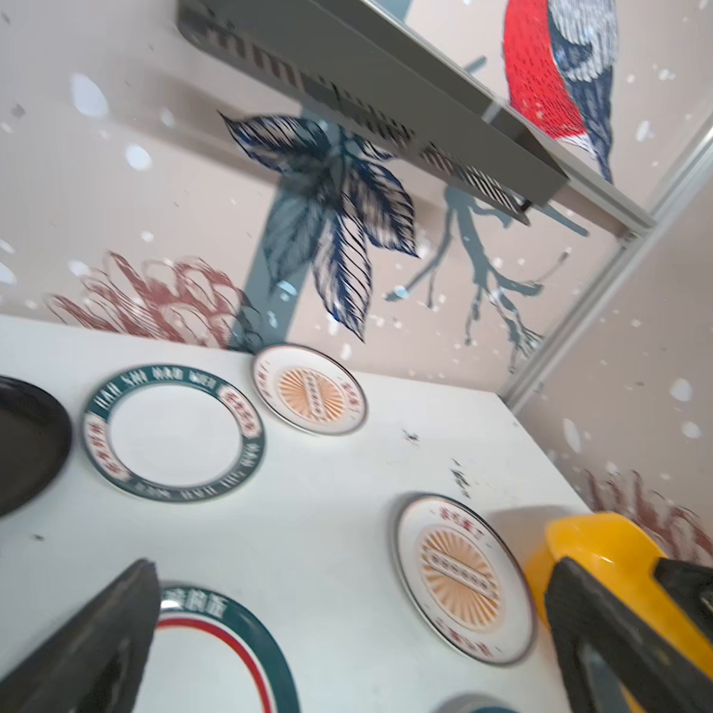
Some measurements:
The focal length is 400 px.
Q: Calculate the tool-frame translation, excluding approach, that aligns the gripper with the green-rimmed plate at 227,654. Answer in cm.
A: left: 9, down: 23
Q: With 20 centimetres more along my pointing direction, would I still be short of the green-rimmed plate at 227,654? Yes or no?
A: No.
